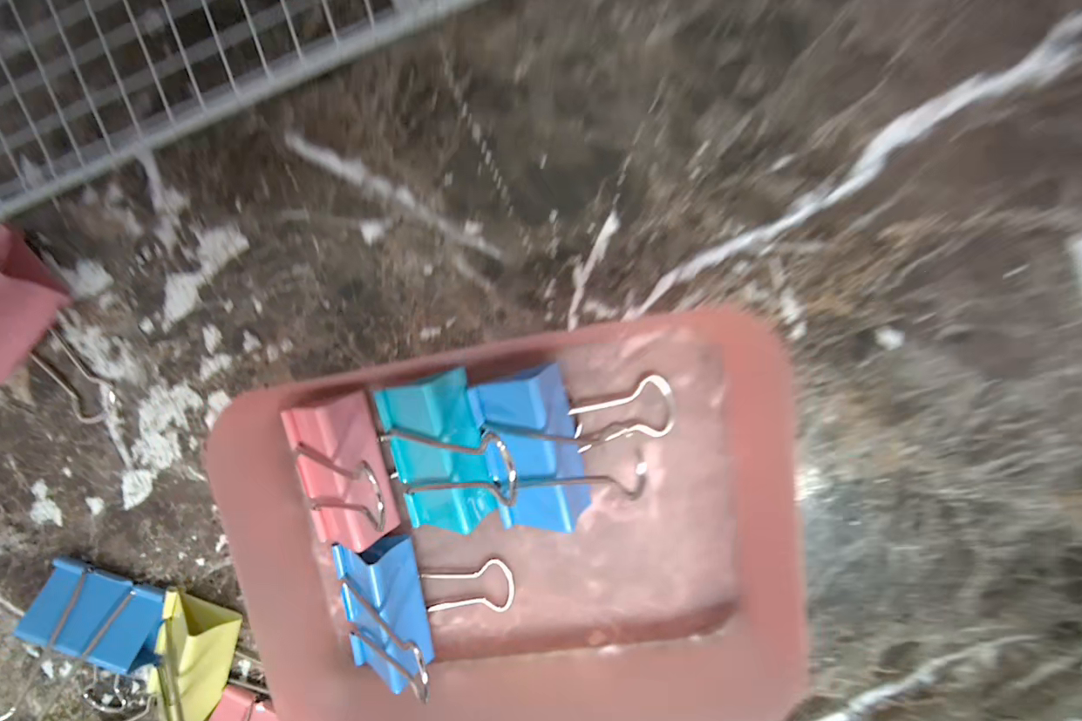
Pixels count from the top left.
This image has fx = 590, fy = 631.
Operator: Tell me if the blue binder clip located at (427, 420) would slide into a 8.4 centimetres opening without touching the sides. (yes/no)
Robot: Yes.
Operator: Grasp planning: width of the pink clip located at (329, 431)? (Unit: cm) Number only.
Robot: 3.3
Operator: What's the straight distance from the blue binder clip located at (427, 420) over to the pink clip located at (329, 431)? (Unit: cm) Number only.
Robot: 3.5
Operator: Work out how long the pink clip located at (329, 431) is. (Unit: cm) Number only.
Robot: 5.1
